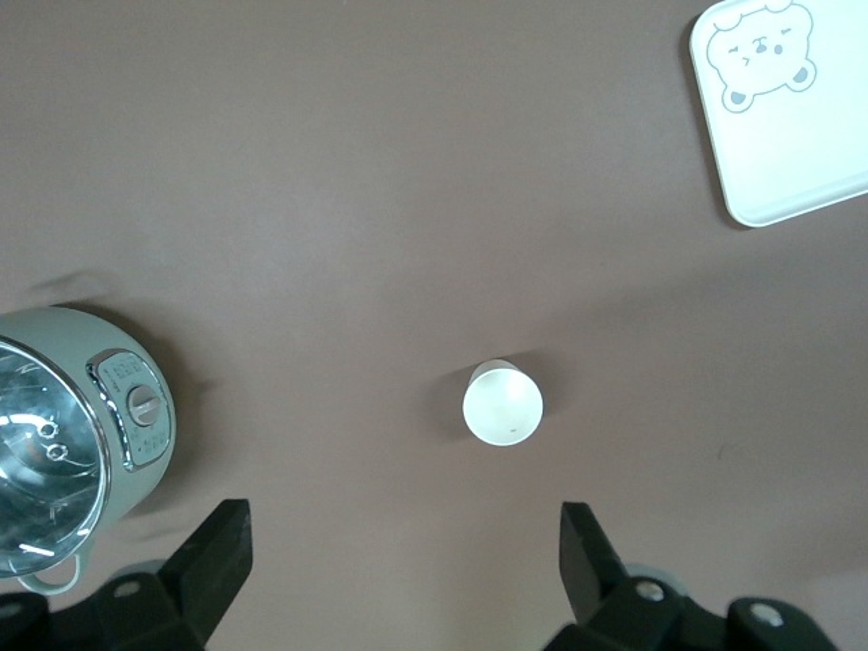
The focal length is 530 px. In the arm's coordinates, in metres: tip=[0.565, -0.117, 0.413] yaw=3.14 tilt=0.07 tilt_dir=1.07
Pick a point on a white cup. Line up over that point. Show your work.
White cup: at (502, 399)
Where the gripper would land: (442, 329)
Gap right in the image: about 0.059 m
Gap up in the image: about -0.058 m
Image right, in the arm's axes = (cos(yaw), sin(yaw)) = (cos(3.14), sin(3.14)) = (-1.000, 0.002)
Image up, in the arm's axes = (-sin(yaw), cos(yaw)) = (-0.002, -1.000)
Move = gap right * image right + gap up * image up = 0.059 * (-1.000, 0.002) + (-0.058) * (-0.002, -1.000) = (-0.059, 0.058) m
Goal = tip + move = (0.565, -0.117) + (-0.059, 0.058) = (0.506, -0.059) m
Length of the move = sqrt((-0.059)^2 + 0.058^2) = 0.083 m
Lined up already (within 0.02 m)? 0.083 >= 0.02, so no
